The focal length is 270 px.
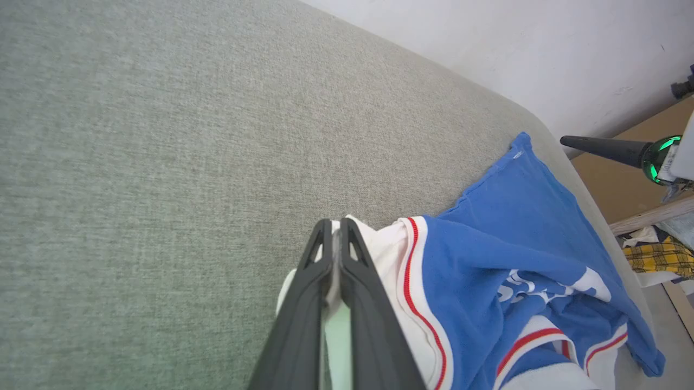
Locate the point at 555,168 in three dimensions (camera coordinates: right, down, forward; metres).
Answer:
(0.333, -0.030, 0.418)

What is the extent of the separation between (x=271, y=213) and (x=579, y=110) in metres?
0.962

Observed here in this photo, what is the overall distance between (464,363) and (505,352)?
0.039 metres

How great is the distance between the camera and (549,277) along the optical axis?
0.657ft

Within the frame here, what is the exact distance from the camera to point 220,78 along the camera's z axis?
17.0 centimetres

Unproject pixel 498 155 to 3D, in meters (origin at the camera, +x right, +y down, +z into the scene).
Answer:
(0.182, -0.037, 0.318)

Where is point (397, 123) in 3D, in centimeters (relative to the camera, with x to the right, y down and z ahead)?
(4.7, -5.7, 24.2)

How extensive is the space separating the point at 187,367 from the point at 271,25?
25.0 centimetres

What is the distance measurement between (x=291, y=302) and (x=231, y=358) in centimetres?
7.3

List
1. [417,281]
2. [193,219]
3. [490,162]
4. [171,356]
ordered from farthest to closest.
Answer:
[490,162] → [417,281] → [193,219] → [171,356]

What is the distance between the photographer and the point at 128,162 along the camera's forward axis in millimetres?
122

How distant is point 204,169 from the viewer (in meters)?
0.137

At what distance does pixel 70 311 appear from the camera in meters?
0.093

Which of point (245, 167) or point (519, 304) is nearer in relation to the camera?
point (245, 167)

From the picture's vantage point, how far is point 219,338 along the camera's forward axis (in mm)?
113

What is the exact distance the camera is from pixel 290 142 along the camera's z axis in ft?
0.565

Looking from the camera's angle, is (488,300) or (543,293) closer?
(488,300)

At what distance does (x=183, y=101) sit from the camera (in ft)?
0.489

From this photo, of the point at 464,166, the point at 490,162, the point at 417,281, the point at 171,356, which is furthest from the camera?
the point at 490,162

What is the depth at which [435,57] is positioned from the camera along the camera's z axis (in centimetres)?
54.9

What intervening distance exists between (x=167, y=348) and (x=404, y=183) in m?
0.168

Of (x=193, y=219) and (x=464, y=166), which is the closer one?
(x=193, y=219)
